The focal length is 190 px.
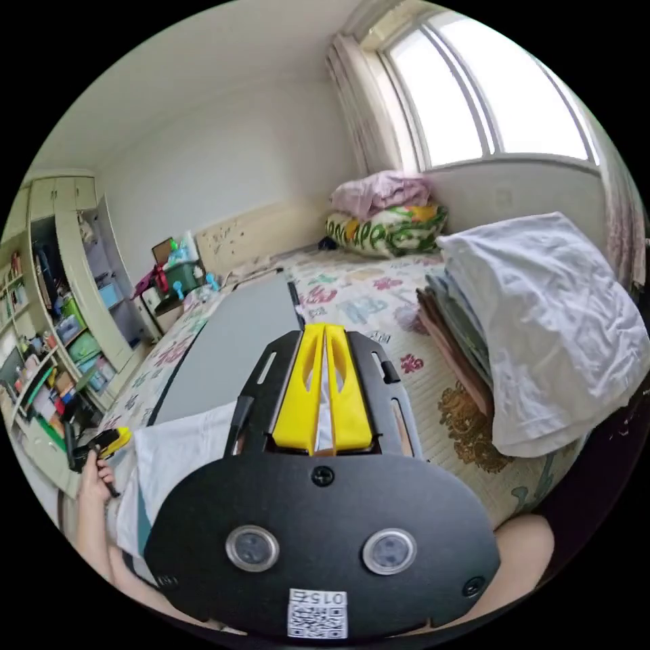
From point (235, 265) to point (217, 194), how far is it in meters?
1.132

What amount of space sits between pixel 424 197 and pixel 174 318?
3.231 m

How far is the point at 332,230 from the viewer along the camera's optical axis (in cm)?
219.8

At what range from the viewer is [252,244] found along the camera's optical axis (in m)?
2.535

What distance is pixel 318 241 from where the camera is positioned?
2.748 m

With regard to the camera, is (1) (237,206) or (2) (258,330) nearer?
(2) (258,330)

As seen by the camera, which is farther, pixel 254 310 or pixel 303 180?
pixel 303 180

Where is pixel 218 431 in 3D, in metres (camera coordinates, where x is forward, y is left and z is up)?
(0.395, 0.267, -0.245)

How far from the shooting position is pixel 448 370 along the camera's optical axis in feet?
1.359

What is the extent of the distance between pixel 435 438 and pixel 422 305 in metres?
0.456

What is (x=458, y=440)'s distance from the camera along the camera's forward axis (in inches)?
10.61

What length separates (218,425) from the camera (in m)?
0.412

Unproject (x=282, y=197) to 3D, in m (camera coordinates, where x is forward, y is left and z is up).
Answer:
(2.350, 0.625, 1.970)

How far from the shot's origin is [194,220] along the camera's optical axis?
215.3 cm

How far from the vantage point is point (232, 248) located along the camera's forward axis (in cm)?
248.6

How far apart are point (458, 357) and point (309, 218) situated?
2852 millimetres

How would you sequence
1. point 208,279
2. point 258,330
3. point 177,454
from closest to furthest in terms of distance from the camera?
point 177,454
point 258,330
point 208,279

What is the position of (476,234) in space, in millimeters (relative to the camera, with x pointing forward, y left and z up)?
(346, -369, 240)

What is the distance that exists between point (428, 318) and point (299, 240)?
2608mm

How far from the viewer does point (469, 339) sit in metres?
0.391

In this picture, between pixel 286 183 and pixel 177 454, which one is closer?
pixel 177 454

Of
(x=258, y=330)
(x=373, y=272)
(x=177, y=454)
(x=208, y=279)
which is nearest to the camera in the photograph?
(x=177, y=454)

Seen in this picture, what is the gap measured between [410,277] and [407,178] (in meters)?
1.343
